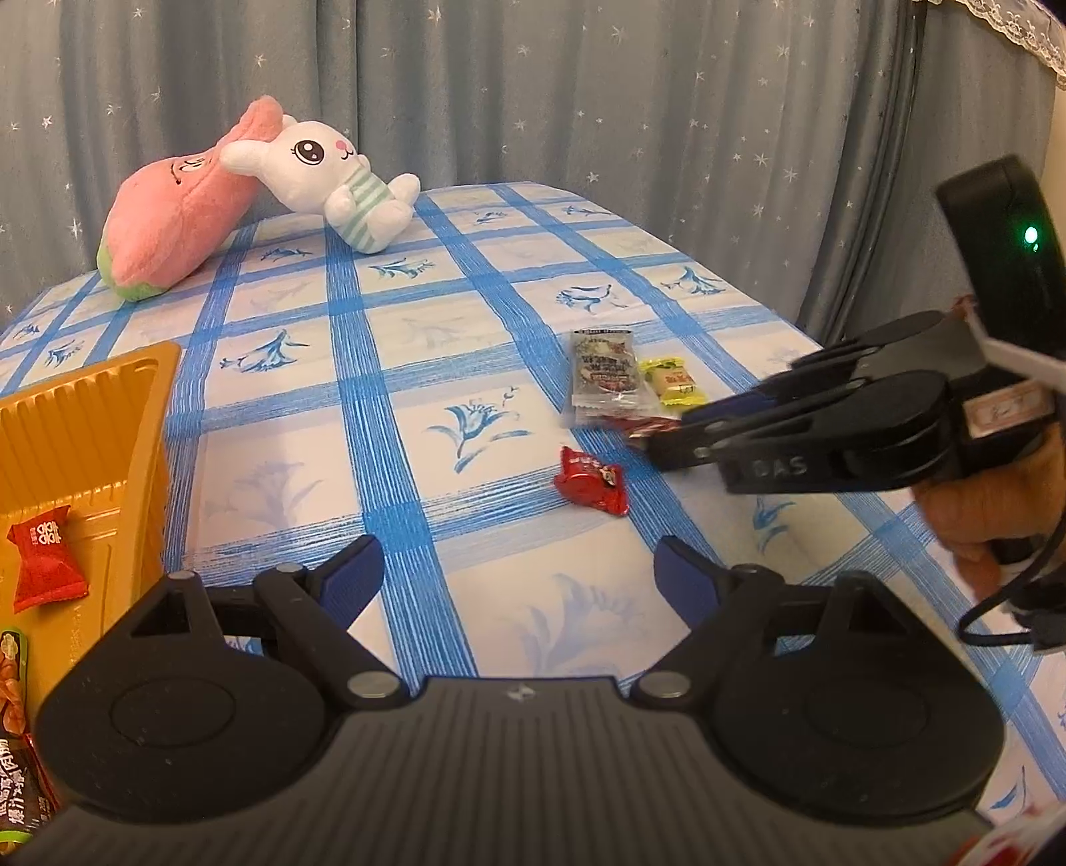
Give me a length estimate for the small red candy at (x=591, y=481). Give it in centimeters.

I make the small red candy at (x=591, y=481) about 3.5 centimeters.

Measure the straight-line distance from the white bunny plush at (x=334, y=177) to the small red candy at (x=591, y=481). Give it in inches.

Close to 14.0 inches.

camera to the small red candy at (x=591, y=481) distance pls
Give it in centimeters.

Around 22.6 centimeters.

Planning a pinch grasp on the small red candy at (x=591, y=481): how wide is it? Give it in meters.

Looks like 0.022 meters.

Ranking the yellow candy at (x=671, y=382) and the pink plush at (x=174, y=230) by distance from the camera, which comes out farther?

That would be the pink plush.

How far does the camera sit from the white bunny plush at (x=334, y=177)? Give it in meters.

0.387 meters, roughly.

